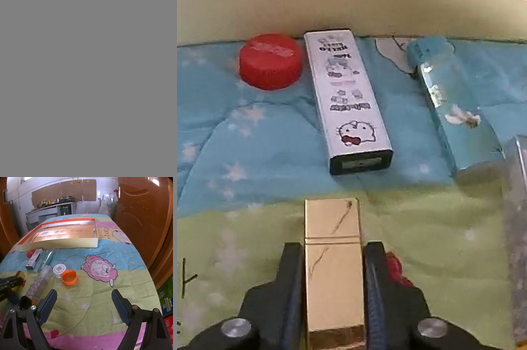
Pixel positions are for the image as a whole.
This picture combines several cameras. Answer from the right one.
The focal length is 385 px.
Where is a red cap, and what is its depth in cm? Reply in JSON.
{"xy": [271, 61], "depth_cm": 16.9}
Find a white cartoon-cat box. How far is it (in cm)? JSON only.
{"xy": [349, 106], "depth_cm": 15.7}
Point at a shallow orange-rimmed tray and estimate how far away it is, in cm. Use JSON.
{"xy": [340, 18], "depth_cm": 18.8}
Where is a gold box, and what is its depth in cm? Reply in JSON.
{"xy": [334, 218], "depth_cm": 12.0}
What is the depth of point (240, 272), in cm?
12.3
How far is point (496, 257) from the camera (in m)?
0.134
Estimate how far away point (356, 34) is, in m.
0.198
